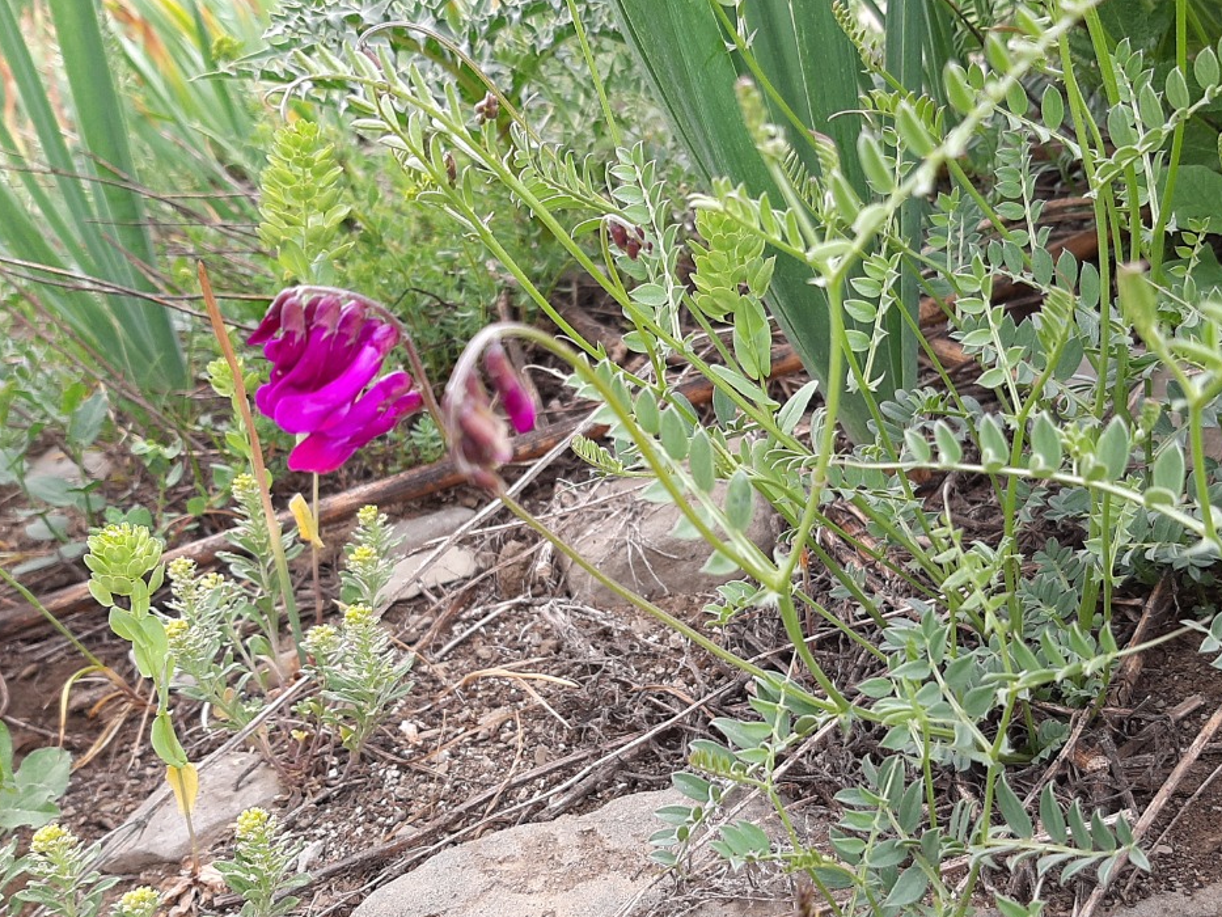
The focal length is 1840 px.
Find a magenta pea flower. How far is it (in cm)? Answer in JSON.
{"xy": [330, 374], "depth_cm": 53.2}
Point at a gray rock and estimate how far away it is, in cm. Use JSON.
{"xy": [642, 545], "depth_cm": 73.8}
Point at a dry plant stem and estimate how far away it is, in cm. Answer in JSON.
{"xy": [356, 499], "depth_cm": 82.8}
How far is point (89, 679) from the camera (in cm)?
82.1
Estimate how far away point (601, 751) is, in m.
0.666
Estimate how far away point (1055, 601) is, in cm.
58.5
